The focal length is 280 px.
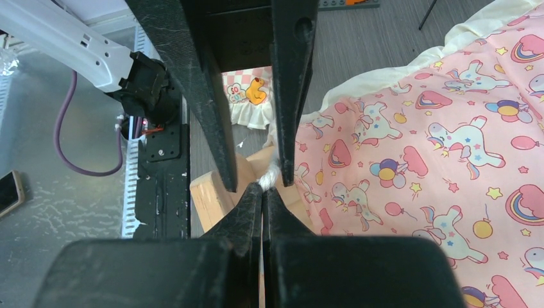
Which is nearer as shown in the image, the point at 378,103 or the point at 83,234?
the point at 378,103

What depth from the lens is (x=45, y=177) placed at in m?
0.57

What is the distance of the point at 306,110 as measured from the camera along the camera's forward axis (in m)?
0.50

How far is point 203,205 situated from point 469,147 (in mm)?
251

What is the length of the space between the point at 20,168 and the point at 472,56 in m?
0.82

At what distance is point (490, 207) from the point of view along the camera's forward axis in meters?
0.24

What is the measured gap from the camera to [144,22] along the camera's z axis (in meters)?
0.11

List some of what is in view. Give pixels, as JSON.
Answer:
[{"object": "white twisted cord", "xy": [269, 175]}]

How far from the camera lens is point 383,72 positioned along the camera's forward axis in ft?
1.21

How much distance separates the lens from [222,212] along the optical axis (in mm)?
166

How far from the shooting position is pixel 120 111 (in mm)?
582

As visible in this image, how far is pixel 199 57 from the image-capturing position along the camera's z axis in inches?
4.71

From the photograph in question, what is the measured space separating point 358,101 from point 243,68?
18.1cm

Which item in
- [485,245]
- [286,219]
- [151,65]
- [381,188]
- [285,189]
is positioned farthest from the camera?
[151,65]

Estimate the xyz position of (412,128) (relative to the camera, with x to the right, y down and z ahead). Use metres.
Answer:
(0.144, -0.029, 0.278)

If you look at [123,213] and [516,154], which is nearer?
[516,154]

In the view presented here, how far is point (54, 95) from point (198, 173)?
16.78 inches

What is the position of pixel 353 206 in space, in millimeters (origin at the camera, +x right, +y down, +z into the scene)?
(97, 57, 319)
